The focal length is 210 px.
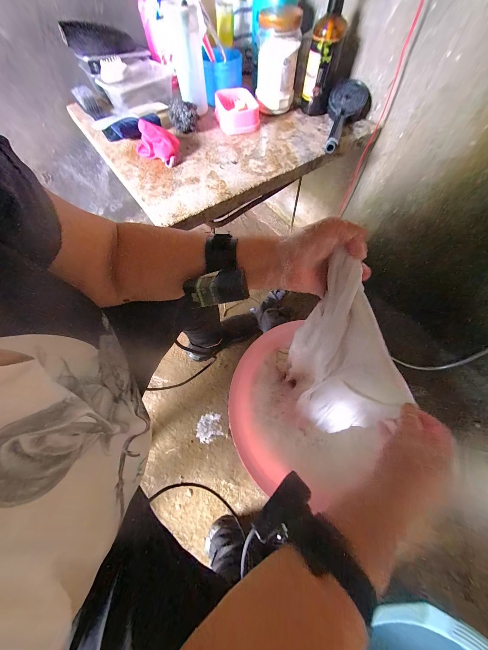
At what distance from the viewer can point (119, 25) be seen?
568mm

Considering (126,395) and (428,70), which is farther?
(428,70)

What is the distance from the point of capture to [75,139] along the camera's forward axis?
69.2cm

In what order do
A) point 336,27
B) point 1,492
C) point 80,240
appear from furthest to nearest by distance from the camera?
point 336,27 > point 80,240 > point 1,492

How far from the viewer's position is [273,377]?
61.5cm

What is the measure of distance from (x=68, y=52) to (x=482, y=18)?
2.971 ft

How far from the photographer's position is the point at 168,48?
0.608m

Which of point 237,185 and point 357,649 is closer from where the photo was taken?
point 357,649

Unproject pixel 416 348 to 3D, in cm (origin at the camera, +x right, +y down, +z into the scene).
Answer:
(60.5, 8.4, 74.4)

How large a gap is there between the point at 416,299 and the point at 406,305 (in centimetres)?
3.6

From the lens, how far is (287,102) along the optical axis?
1.823 feet

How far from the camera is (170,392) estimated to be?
0.712m

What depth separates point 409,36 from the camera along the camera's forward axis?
1.412 ft

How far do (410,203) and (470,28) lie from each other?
0.289 meters

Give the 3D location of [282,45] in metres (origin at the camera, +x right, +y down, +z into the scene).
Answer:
(0.089, -0.642, 0.486)

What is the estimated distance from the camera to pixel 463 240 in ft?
1.830

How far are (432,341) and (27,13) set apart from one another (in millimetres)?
1416

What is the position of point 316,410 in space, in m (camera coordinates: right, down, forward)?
(0.160, 0.189, 0.467)

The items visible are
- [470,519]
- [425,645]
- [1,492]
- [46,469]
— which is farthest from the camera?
[470,519]

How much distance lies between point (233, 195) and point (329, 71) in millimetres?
443

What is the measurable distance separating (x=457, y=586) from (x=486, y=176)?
3.118 ft

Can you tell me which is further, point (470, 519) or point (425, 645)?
point (470, 519)

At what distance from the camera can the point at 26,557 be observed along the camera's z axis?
4.26 inches
